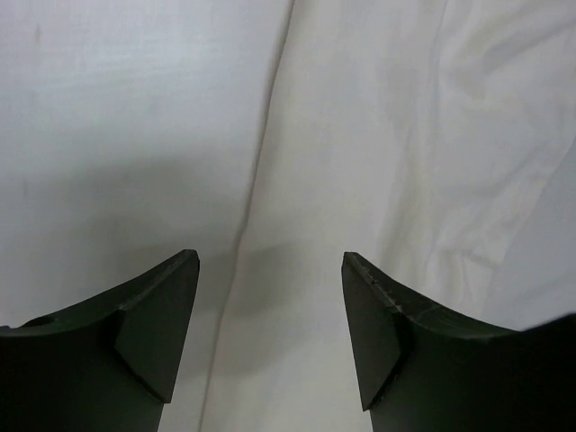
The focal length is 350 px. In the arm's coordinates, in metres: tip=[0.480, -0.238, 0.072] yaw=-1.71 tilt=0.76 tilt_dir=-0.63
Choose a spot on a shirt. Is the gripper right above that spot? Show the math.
Shirt: at (405, 135)
Going straight down, the gripper lands at: (231, 228)
Offset right in the image ~ 0.116 m
Offset up in the image ~ 0.052 m
Image right, in the arm's axes = (cos(yaw), sin(yaw)) = (cos(-1.71), sin(-1.71)) = (-0.139, -0.990)
Image up, in the arm's axes = (-sin(yaw), cos(yaw)) = (0.990, -0.139)
Move = offset right * image right + offset up * image up = 0.116 * (-0.139, -0.990) + 0.052 * (0.990, -0.139) = (0.035, -0.122) m
New position = tip + move = (0.480, -0.238) + (0.035, -0.122) = (0.515, -0.360) m
Length of the move = sqrt(0.035**2 + (-0.122)**2) = 0.127 m
Lined up (within 0.02 m)? 0.127 >= 0.02, so no
